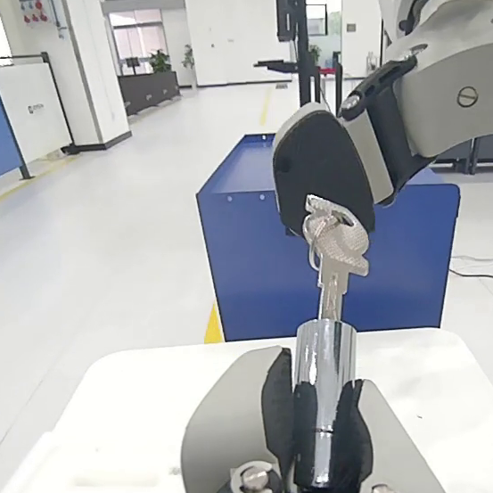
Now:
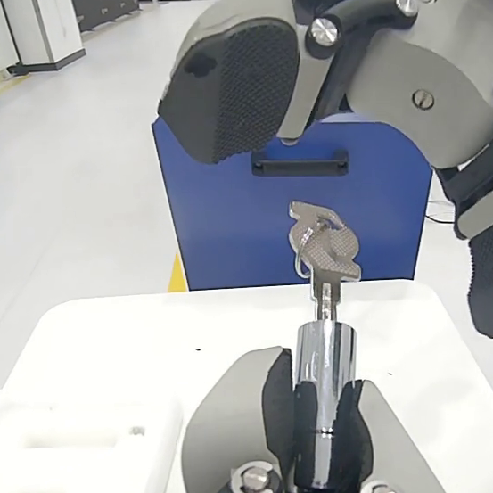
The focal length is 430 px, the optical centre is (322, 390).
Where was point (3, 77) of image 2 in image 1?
[57, 156]
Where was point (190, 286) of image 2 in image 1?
[226, 337]
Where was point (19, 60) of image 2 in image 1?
[71, 141]
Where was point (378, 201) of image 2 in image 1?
[403, 256]
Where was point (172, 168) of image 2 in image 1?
[213, 231]
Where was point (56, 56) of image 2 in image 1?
[105, 137]
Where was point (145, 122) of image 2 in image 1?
[187, 194]
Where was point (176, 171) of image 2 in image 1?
[217, 234]
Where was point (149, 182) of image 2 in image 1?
[187, 246]
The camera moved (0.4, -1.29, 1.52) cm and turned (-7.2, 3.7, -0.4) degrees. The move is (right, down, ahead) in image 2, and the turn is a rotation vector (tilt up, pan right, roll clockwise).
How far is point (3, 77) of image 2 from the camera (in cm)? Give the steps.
Match in image 1: (57, 156)
Lens distortion: too large to triangulate
Depth by eye ≈ 469.7 cm
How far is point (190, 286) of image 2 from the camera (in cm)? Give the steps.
Match in image 1: (226, 337)
Lens distortion: small
With the camera's turn undone = (226, 337) rotated by (7.2, -3.7, 0.4) degrees = (194, 279)
Shift in y = 279 - 286 = -7 px, too small to triangulate
Depth by eye ≈ 74.8 cm
